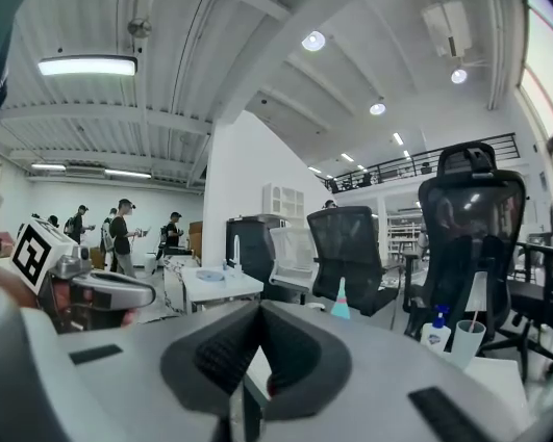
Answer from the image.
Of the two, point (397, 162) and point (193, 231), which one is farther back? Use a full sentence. For point (397, 162) versus point (193, 231), the deeper object is point (397, 162).
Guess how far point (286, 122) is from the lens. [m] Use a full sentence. Relative to the camera, point (286, 122) sits at a depth of 5.17 metres.
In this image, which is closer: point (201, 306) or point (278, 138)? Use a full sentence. From the camera's viewpoint, the closer of point (201, 306) and point (278, 138) is point (201, 306).
